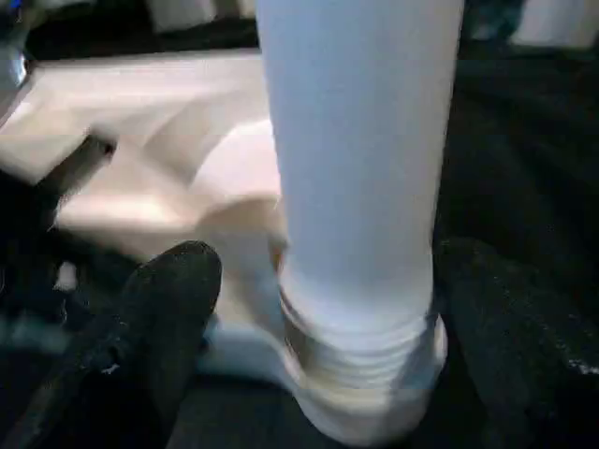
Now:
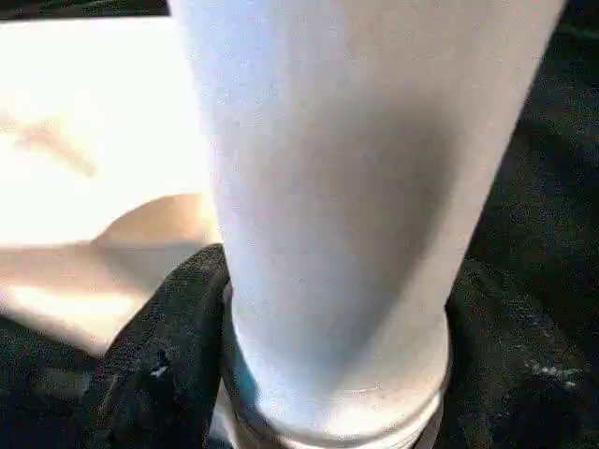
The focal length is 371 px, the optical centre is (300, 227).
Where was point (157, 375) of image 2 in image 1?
[105, 372]
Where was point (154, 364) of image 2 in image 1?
[104, 362]
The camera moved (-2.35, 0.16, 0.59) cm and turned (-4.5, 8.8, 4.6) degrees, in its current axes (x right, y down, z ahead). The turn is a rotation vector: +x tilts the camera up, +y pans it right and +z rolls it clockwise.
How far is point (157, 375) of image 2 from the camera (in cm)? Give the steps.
Same point in image 1: (105, 372)
Lens distortion: small
With the camera's turn undone = (105, 372) rotated by (4.5, -8.8, -4.6) degrees = (45, 370)
Parallax in x = 45 - 157 = -112 px
Pixels from centre = 45 - 300 = -255 px
Depth = (focal length * move right - pixels from centre * move ahead) / parallax = (371 * (-2.35) - (-255) * 0.59) / (-112) = (-871.85 - (-150.45)) / (-112) = -721.4 / (-112) = 6.4 cm
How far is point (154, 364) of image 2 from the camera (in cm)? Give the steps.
Same point in image 1: (104, 362)
Lens distortion: small
With the camera's turn undone = (104, 362) rotated by (4.5, -8.8, -4.6) degrees = (43, 360)
Parallax in x = 43 - 154 = -111 px
Pixels from centre = 43 - 300 = -257 px
Depth = (focal length * move right - pixels from centre * move ahead) / parallax = (371 * (-2.35) - (-257) * 0.59) / (-111) = (-871.85 - (-151.63)) / (-111) = -720.22 / (-111) = 6.5 cm
